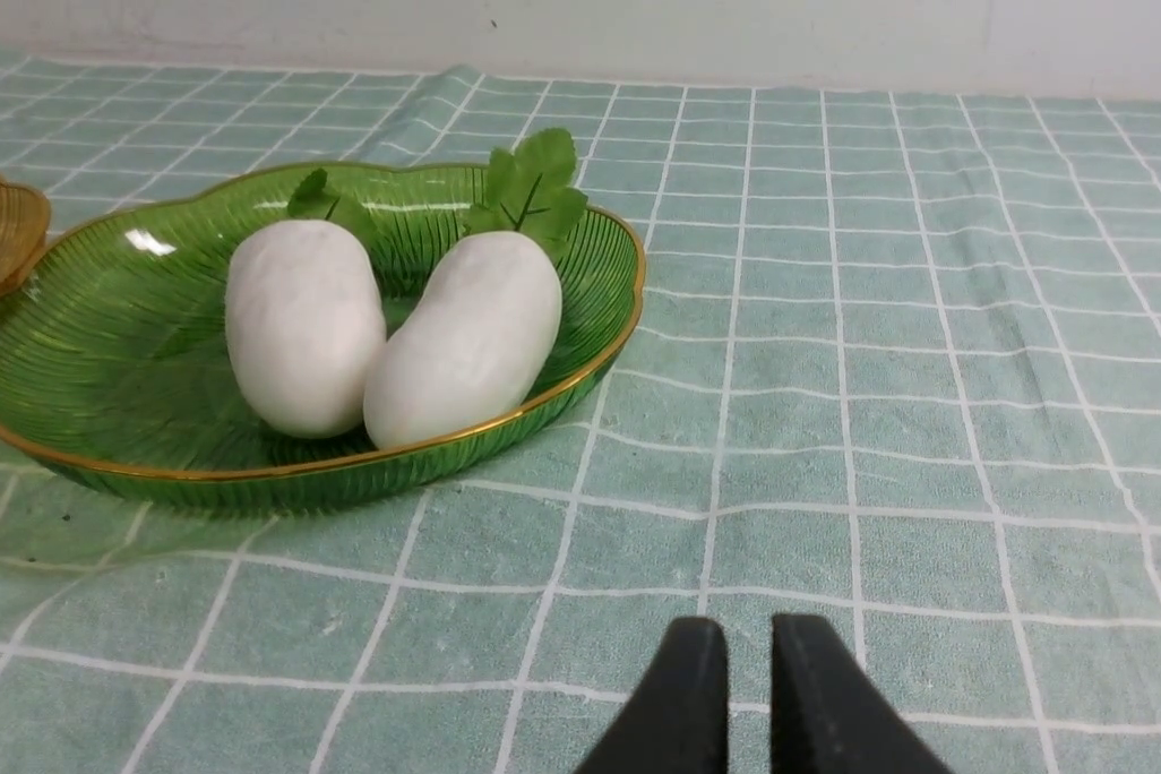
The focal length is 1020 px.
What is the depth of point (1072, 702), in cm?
28.8
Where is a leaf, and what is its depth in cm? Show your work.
Position in the image: (533, 205)
Edges: (486, 171), (585, 205)
Span in pixels = sqrt((585 - 486)^2 + (205 - 171)^2) = 105 px
True span: about 4.6 cm
Distance from the camera = focal length * true span / span in pixels = 1020 * 4.6 / 105 = 44.7 cm
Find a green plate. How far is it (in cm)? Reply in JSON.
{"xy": [105, 392], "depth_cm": 40.6}
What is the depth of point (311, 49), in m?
0.768
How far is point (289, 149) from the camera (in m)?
0.640
